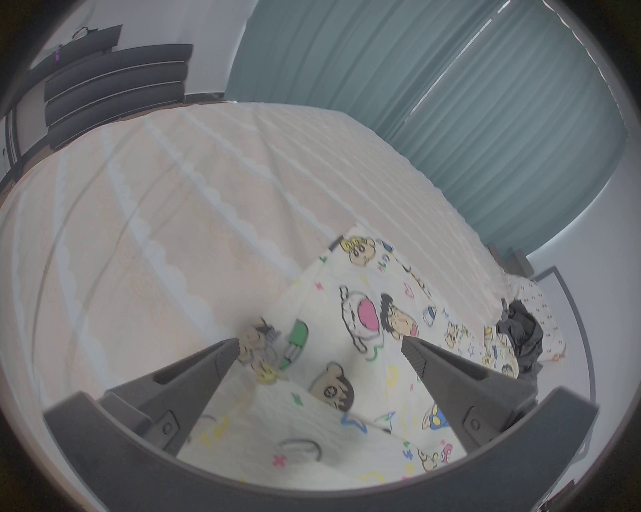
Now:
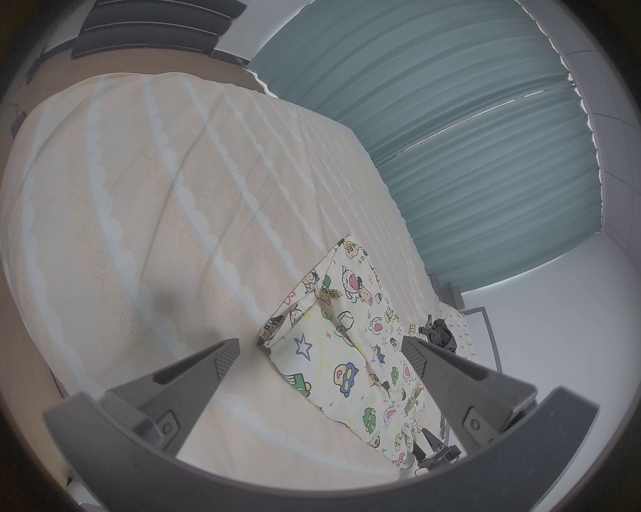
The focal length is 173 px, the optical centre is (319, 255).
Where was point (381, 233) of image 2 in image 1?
[414, 211]
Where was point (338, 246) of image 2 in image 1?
[329, 252]
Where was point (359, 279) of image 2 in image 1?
[384, 299]
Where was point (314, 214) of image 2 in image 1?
[272, 211]
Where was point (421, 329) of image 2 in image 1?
[498, 327]
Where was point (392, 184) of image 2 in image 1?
[412, 155]
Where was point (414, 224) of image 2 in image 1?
[452, 192]
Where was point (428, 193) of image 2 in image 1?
[455, 152]
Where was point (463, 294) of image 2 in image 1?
[528, 257]
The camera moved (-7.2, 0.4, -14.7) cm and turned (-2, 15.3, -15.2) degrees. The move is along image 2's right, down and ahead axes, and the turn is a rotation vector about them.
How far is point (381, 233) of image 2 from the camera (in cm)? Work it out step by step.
In image 1: (414, 211)
Lens distortion: too large to triangulate
Depth ≈ 60.8 cm
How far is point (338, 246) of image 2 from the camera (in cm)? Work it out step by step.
In image 1: (329, 252)
Lens distortion: small
With the camera's turn undone = (329, 252) rotated by (2, -15.3, 15.2) degrees = (284, 242)
Disparity in x = 284 − 338 = -54 px
Pixels from centre = 284 − 319 = -35 px
Depth = (focal length × move right − pixels from centre × move ahead) ÷ disparity = (173 × (-7.2) − (-35) × (-14.7)) ÷ (-54) = (-1245.6 − 514.5) ÷ (-54) = -1760.1 ÷ (-54) = 32.6 cm
